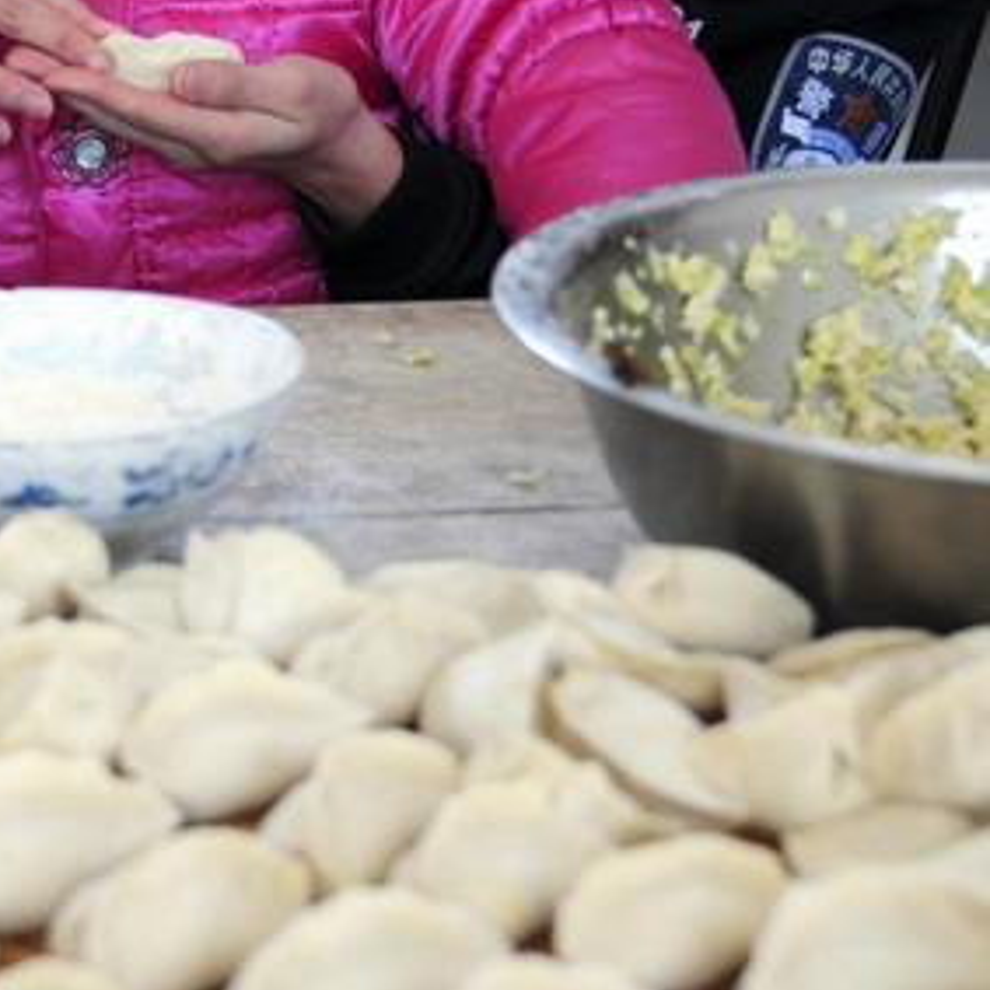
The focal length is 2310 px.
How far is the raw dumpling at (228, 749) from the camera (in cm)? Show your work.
Opposite edges: (184, 815), (332, 691)
Actual span ≈ 5.8 cm
Span in the image = sqrt((332 - 184)^2 + (815 - 691)^2) = 193 px
Distance = focal length * actual span / span in the image = 2310 * 5.8 / 193 = 69.4 cm
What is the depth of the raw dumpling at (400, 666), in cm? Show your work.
Opposite edges: (293, 667), (485, 632)
Actual span ≈ 6.3 cm
Span in the image = sqrt((485 - 293)^2 + (667 - 632)^2) = 195 px
Distance = focal length * actual span / span in the image = 2310 * 6.3 / 195 = 74.6 cm
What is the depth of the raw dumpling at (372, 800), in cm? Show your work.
Opposite edges: (443, 745), (321, 887)
Actual span ≈ 5.4 cm
Span in the image = sqrt((443 - 321)^2 + (887 - 745)^2) = 187 px
Distance = focal length * actual span / span in the image = 2310 * 5.4 / 187 = 66.7 cm
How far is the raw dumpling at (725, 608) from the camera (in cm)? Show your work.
Opposite edges: (611, 589), (813, 614)
Actual span ≈ 6.8 cm
Span in the image = sqrt((813 - 611)^2 + (614 - 589)^2) = 204 px
Distance = focal length * actual span / span in the image = 2310 * 6.8 / 204 = 77.0 cm
